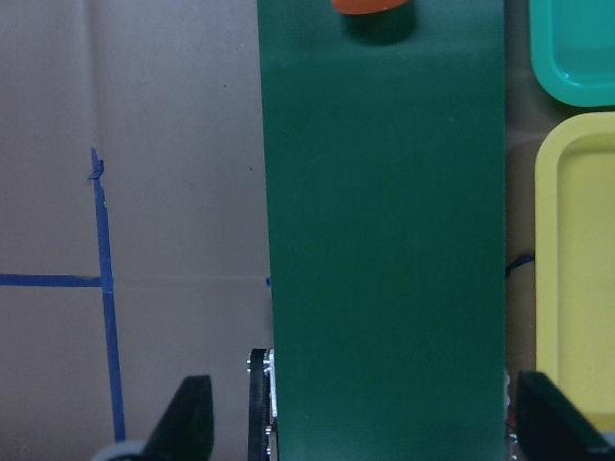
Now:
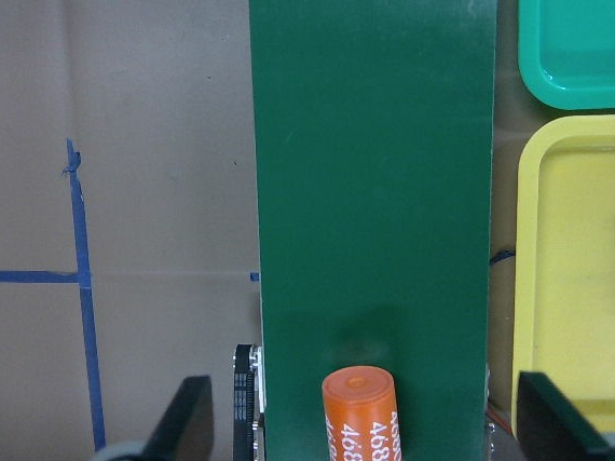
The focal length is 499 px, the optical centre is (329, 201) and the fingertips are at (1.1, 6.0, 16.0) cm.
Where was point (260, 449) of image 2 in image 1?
[273, 454]
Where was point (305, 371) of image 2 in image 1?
[316, 377]
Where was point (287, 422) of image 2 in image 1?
[299, 428]
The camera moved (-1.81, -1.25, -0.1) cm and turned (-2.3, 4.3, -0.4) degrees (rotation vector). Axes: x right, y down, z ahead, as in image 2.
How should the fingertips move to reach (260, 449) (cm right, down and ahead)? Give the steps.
In image 1: (273, 454)
Lens distortion: small
Corrected for the turn = (273, 454) rotated by (2.3, -4.3, 0.4) degrees = (234, 431)
Parallax in x = 234 - 260 = -26 px
Pixels from centre = 234 - 329 = -95 px
Depth = (focal length * move right - pixels from centre * move ahead) / parallax = (499 * (-1.81) - (-95) * (-0.1)) / (-26) = (-903.19 - 9.5) / (-26) = -912.69 / (-26) = 35.1 cm
Right of the camera = (x - centre x) * depth / focal length = (260 - 329) * 35.1 / 499 = -4.9 cm
Down from the camera = (y - centre y) * depth / focal length = (449 - 201) * 35.1 / 499 = 17.4 cm
Offset = (right, down, depth) - fingertips = (-4.9, 17.4, 35.1) - (1.1, 6.0, 16.0) = (-6.0, 11.4, 19.1) cm
Between the fingers? no
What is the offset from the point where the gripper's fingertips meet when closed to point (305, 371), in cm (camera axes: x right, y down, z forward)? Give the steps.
In image 1: (316, 377)
Lens distortion: small
Corrected for the turn = (316, 377) rotated by (2.3, -4.3, 0.4) degrees = (278, 355)
Parallax in x = 278 - 305 = -27 px
Pixels from centre = 278 - 329 = -51 px
Depth = (focal length * move right - pixels from centre * move ahead) / parallax = (499 * (-1.81) - (-51) * (-0.1)) / (-27) = (-903.19 - 5.1) / (-27) = -908.29 / (-27) = 33.6 cm
Right of the camera = (x - centre x) * depth / focal length = (305 - 329) * 33.6 / 499 = -1.6 cm
Down from the camera = (y - centre y) * depth / focal length = (371 - 201) * 33.6 / 499 = 11.4 cm
Offset = (right, down, depth) - fingertips = (-1.6, 11.4, 33.6) - (1.1, 6.0, 16.0) = (-2.7, 5.4, 17.6) cm
Between the fingers? no
